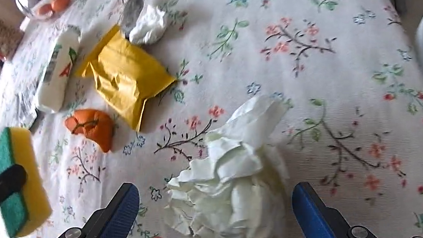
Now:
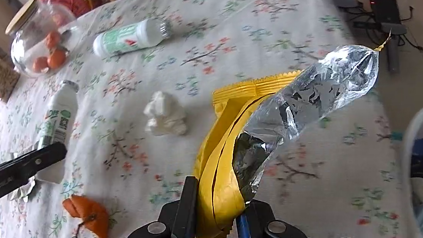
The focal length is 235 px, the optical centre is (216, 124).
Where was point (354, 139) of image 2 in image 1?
[363, 19]
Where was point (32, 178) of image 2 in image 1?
[35, 111]
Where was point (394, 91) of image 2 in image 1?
hidden
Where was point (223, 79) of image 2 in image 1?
out of view
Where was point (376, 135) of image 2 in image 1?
[387, 19]
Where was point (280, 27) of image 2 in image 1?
out of view
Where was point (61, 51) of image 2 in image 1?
out of view
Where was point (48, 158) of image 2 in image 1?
moved
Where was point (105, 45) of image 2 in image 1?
out of view
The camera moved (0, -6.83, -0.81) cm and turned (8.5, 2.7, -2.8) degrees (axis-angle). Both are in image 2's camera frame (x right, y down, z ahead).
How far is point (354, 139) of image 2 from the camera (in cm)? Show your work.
Same point in image 1: (363, 19)
Lens distortion: too large to triangulate
Estimated depth ~ 17.3 cm
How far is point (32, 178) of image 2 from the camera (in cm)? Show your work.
Same point in image 1: (35, 111)
Lens distortion: too large to triangulate
Estimated depth ~ 24.0 cm
